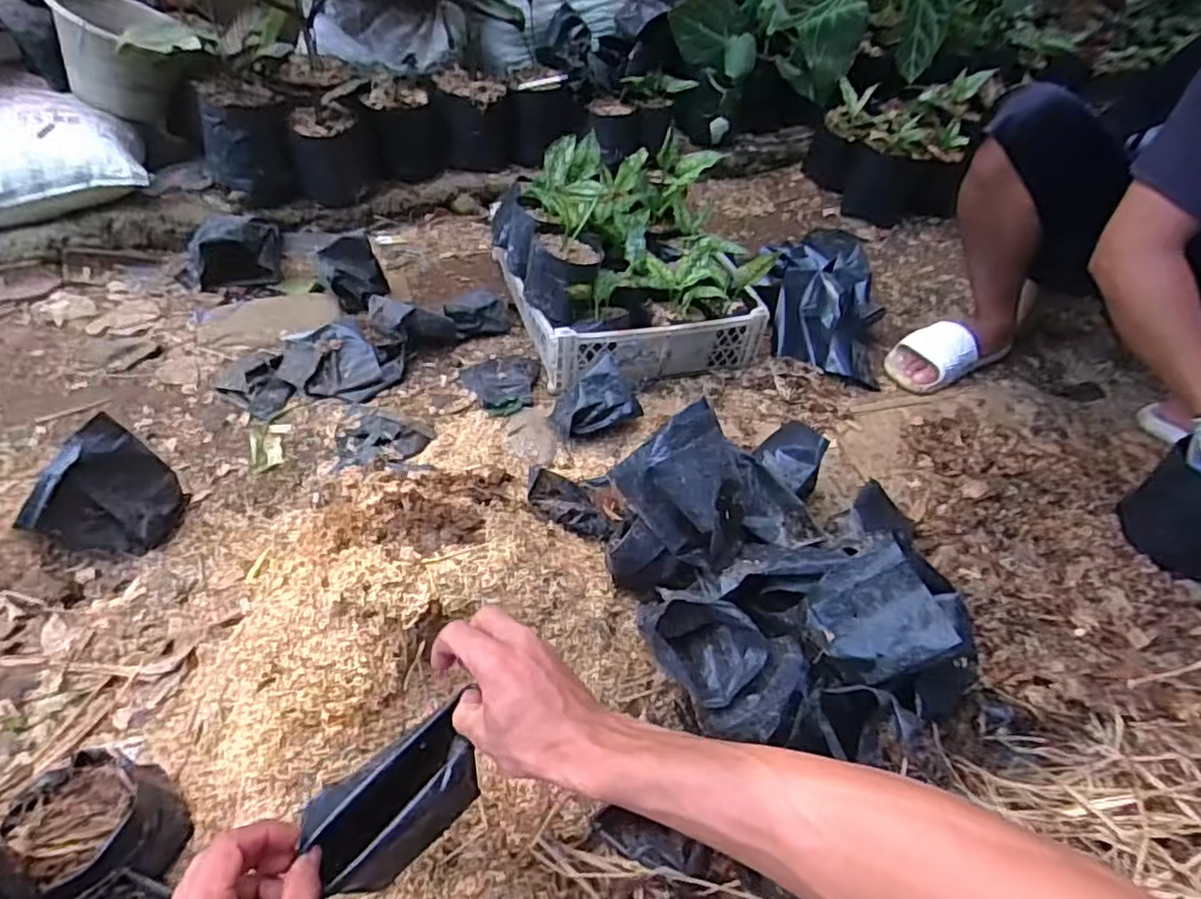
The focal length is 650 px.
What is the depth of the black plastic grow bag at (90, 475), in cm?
81.5
